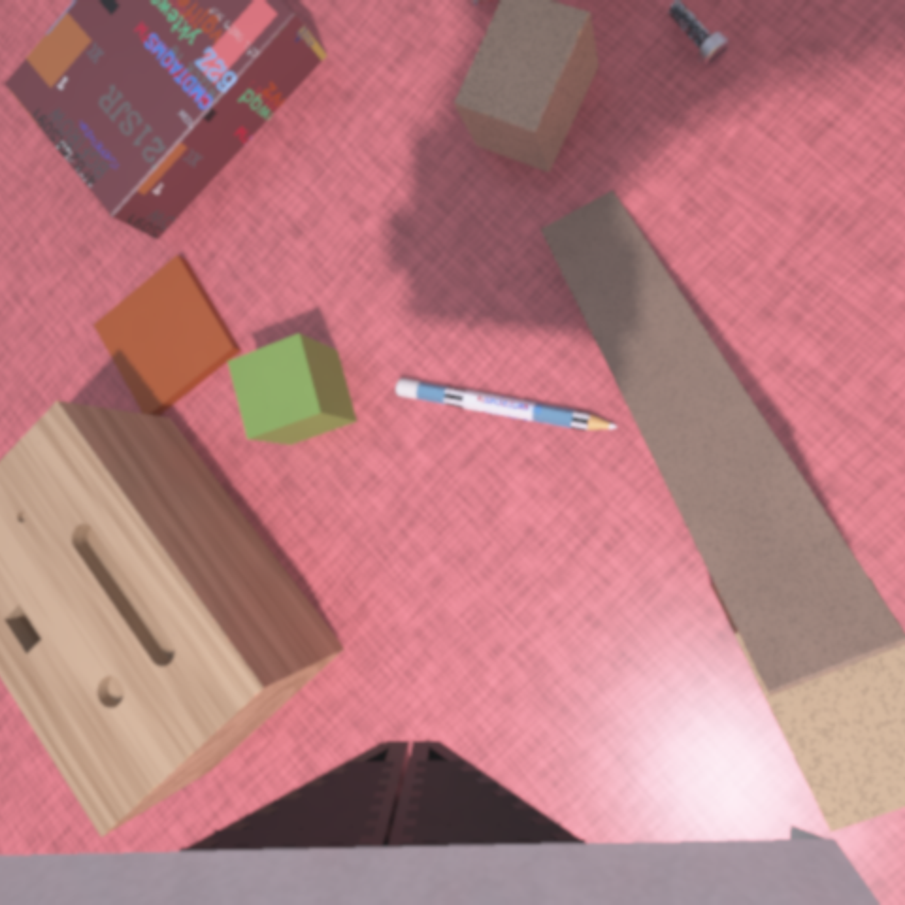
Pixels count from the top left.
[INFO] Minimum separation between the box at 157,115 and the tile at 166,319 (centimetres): 2
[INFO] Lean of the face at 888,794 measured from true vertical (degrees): 90
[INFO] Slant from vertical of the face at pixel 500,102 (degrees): 90
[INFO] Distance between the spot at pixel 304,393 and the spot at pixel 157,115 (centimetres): 18
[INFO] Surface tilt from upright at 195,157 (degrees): 0
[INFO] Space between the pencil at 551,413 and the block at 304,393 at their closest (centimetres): 3
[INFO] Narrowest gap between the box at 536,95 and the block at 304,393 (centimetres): 14
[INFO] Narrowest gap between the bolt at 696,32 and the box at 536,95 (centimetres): 4
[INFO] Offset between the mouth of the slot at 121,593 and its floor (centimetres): 1
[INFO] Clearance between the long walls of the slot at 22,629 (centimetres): 1
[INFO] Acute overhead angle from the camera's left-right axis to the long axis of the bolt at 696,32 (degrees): 54
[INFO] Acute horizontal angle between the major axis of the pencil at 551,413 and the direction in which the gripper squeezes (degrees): 12
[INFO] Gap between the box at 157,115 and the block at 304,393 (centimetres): 12
